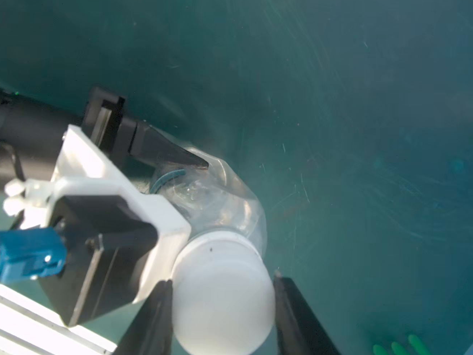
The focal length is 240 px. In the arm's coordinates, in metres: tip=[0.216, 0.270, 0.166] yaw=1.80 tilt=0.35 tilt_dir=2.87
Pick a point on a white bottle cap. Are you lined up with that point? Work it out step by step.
White bottle cap: at (222, 314)
Going straight down, the gripper lands at: (216, 295)
Gap right in the image ≈ 0.002 m
Gap up in the image ≈ -0.001 m
Image right, in the arm's axes = (cos(yaw), sin(yaw)) = (cos(1.80), sin(1.80)) = (-0.227, 0.974)
Image up, in the arm's axes = (-sin(yaw), cos(yaw)) = (-0.974, -0.227)
Move = gap right * image right + gap up * image up = 0.002 * (-0.227, 0.974) + (-0.001) * (-0.974, -0.227) = (0.001, 0.002) m
New position = tip + move = (0.216, 0.270) + (0.001, 0.002) = (0.217, 0.272) m
Distance to move = sqrt(0.001^2 + 0.002^2) = 0.002 m
Lined up (within 0.02 m)? 0.002 < 0.02, so yes
